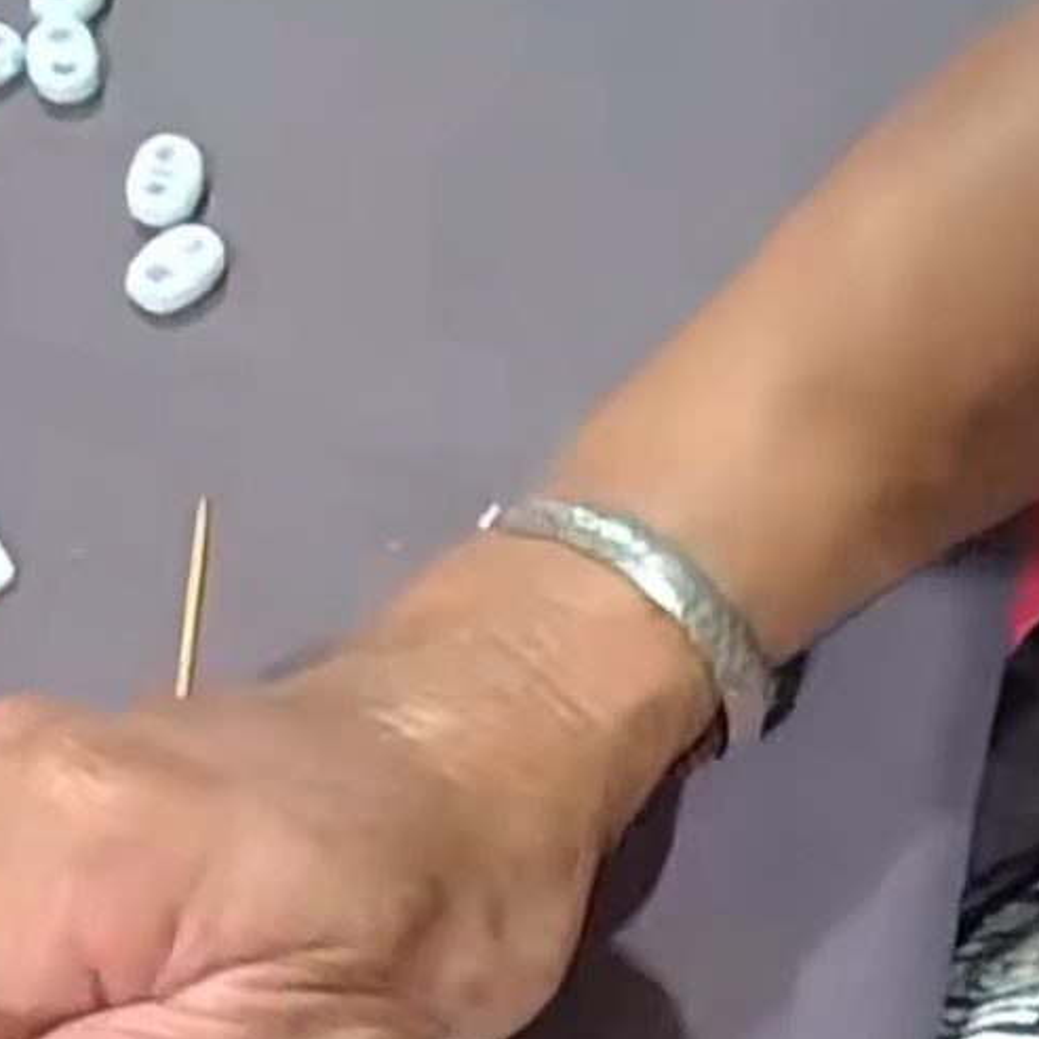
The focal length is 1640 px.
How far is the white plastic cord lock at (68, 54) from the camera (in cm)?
35.9
